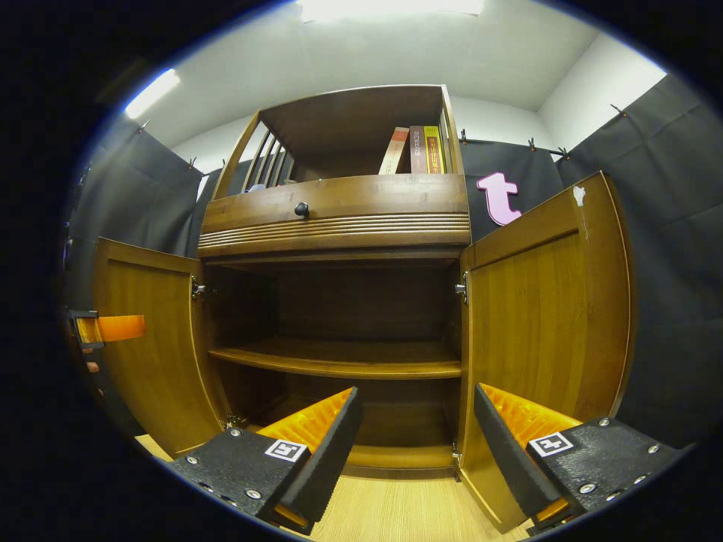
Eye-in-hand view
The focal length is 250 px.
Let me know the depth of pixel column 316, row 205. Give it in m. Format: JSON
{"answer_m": 0.427}

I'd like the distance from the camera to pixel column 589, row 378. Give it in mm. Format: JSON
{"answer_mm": 86}

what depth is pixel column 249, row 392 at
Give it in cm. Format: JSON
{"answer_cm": 58.3}

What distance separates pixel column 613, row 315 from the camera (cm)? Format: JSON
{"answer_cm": 7.6}

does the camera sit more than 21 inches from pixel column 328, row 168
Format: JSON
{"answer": true}

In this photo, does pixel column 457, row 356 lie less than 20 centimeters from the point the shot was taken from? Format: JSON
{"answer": false}

